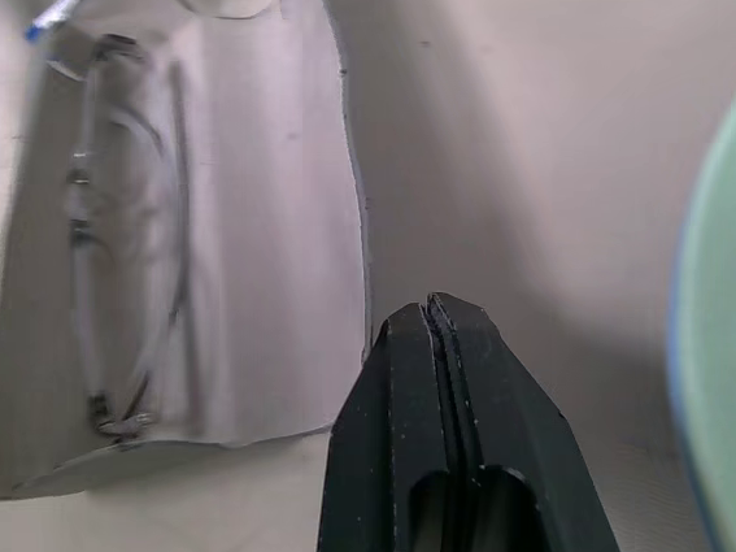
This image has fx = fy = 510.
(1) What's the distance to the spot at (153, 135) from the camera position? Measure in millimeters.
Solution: 163 mm
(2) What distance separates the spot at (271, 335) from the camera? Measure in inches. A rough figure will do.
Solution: 5 in
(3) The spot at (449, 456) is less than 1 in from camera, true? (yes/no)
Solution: no
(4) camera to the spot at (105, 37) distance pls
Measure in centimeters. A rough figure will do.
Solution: 17 cm
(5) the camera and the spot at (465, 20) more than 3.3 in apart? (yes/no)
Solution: yes
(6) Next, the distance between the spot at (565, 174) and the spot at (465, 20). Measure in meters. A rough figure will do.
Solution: 0.07 m
